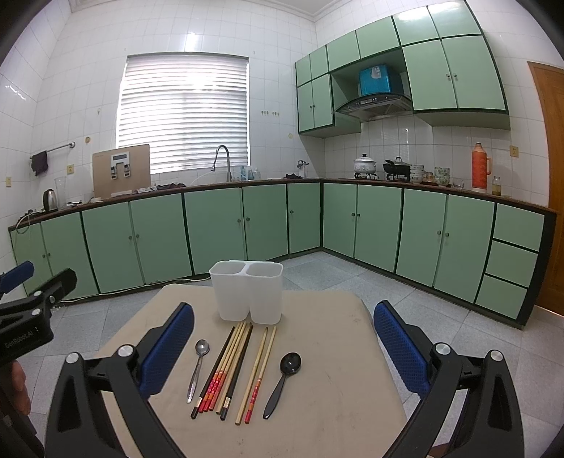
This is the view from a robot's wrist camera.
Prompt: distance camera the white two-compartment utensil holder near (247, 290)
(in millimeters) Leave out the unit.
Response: 434

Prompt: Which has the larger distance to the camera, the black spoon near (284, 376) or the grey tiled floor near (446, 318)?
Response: grey tiled floor

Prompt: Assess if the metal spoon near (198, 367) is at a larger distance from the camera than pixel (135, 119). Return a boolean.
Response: false

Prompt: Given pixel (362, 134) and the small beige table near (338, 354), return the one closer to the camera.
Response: small beige table near (338, 354)

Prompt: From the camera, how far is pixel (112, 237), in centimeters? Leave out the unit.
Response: 132.2

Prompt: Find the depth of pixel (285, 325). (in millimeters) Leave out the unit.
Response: 445

